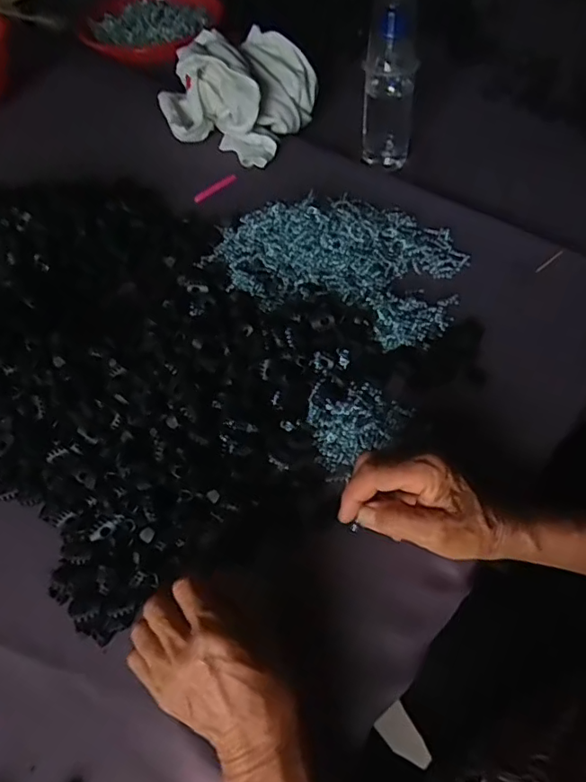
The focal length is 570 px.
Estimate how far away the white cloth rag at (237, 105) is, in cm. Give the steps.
Endpoints: (157, 95), (316, 95)
Actual span ≈ 21.2 cm
Apparent span = 316 - 157 = 159 px
Depth = focal length × actual span / apparent span = 570 × 21.2 / 159 = 76.0 cm
